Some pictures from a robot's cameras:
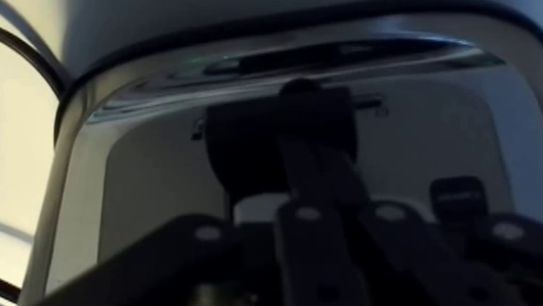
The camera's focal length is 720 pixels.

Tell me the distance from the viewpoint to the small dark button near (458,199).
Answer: 17.9 cm
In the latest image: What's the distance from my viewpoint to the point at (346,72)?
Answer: 21.5 cm
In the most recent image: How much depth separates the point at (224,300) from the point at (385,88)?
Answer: 8.9 cm
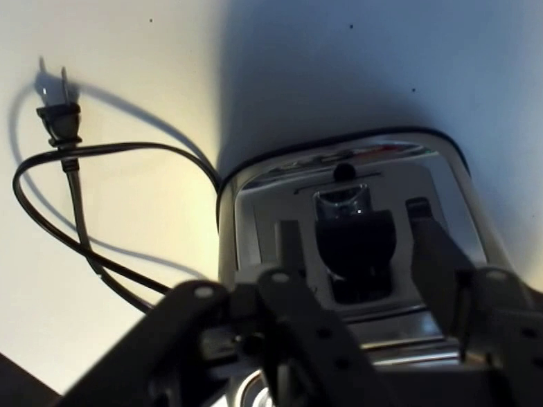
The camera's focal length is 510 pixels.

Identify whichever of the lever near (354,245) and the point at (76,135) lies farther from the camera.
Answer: the point at (76,135)
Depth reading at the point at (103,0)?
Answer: 31.3 cm
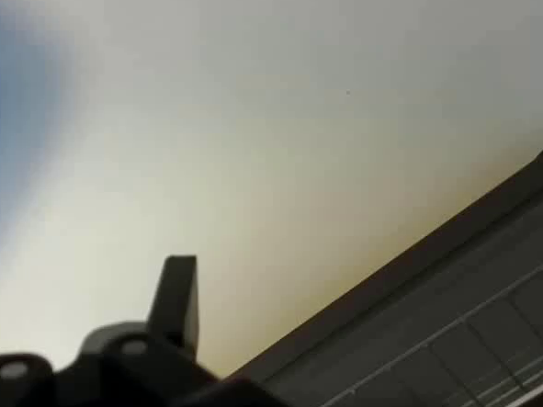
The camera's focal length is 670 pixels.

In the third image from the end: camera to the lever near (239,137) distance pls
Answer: 17.2 cm
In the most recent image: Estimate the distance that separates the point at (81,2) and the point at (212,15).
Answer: 7.3 cm
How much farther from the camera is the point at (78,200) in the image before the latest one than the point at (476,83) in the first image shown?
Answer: 17.4 cm
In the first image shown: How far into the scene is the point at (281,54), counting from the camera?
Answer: 22.1 cm
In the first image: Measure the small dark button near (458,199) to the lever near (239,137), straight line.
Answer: 5.4 cm
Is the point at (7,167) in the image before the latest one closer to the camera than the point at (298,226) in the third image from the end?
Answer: no
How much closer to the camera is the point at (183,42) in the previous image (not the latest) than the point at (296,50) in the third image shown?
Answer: 5.3 cm
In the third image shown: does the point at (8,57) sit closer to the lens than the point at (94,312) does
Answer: yes
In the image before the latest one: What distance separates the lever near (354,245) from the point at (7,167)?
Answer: 27.2 cm
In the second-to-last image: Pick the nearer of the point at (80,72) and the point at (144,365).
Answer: the point at (144,365)
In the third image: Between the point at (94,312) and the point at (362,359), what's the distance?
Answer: 18.5 cm
